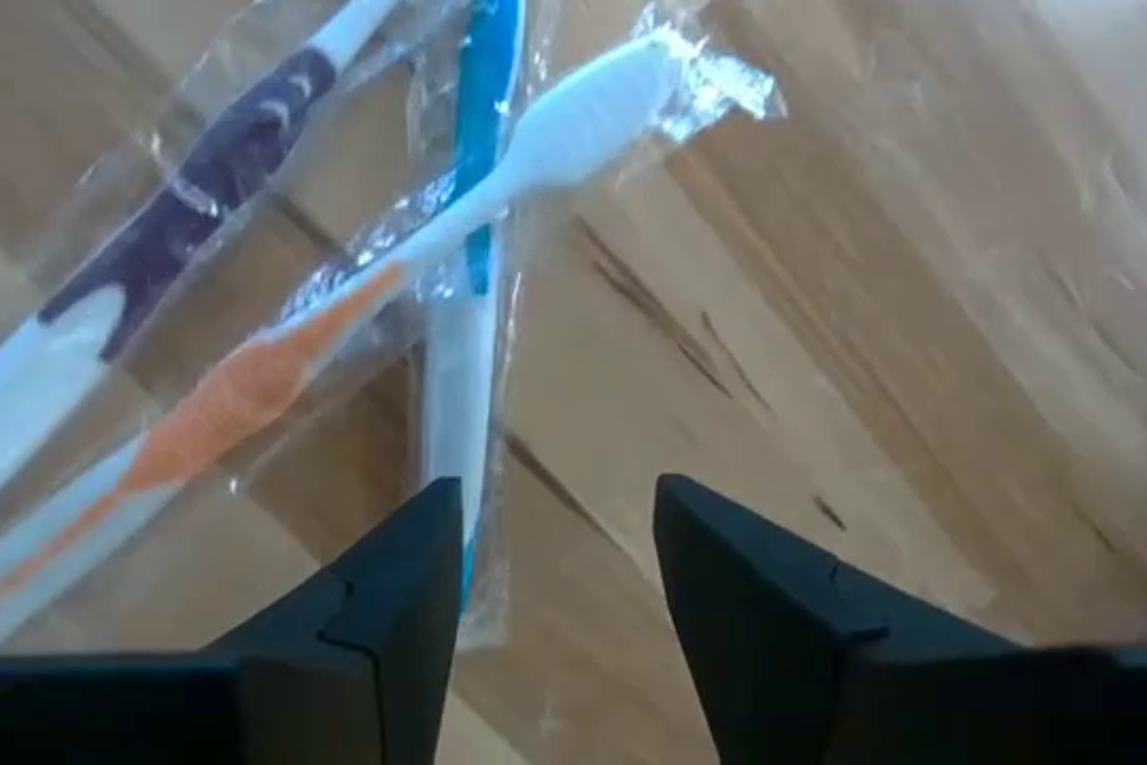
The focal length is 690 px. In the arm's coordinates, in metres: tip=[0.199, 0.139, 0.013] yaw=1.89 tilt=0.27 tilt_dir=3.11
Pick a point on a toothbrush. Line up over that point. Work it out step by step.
Toothbrush: at (45, 370)
Spot straight below the gripper: (550, 466)
Error right in the image ≈ -0.078 m
Error up in the image ≈ 0.021 m
Image right, in the arm's axes = (cos(yaw), sin(yaw)) = (cos(1.89), sin(1.89)) = (-0.314, 0.949)
Image up, in the arm's axes = (-sin(yaw), cos(yaw)) = (-0.949, -0.314)
Move = error right * image right + error up * image up = -0.078 * (-0.314, 0.949) + 0.021 * (-0.949, -0.314) = (0.005, -0.081) m
Goal = tip + move = (0.199, 0.139) + (0.005, -0.081) = (0.204, 0.058) m
Length of the move = sqrt(0.005^2 + (-0.081)^2) = 0.081 m
Lined up to begin with (within 0.02 m)? 0.081 >= 0.02, so no
